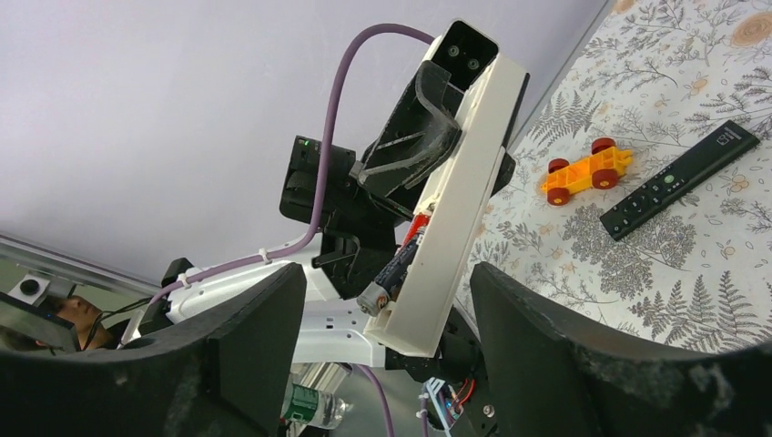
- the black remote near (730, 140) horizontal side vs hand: Right.
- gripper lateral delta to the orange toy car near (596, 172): Right by 24.6 cm.
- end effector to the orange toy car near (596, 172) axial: 26.3 cm.
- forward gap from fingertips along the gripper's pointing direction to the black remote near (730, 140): 21.4 cm.
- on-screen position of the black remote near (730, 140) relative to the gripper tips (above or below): Above.
